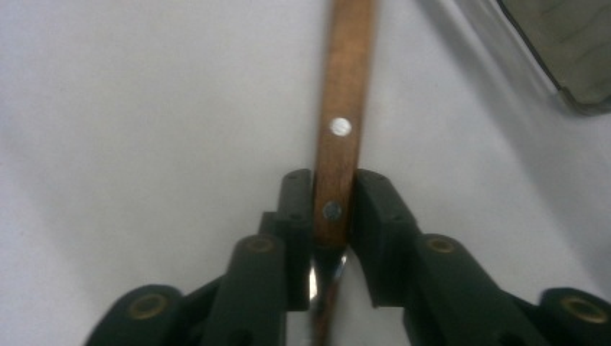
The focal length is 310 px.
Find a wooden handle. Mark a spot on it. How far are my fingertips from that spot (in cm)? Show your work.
Where the fingertips would meet: at (329, 191), depth ≈ 11.2 cm
Wooden handle: at (337, 146), depth ≈ 8.6 cm
Forward = object depth - fingertip depth = 8.6 - 11.2 = -2.6 cm
Right of the fingertips ≈ 0.0 cm
Down from the fingertips ≈ -1.4 cm
Straight-line distance = √(forward² + right² + down²) = √((-2.6)² + 0.0² + (-1.4)²) = 3.0 cm
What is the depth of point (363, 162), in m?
0.11
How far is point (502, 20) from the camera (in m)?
0.11
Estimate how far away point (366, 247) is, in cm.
7.8
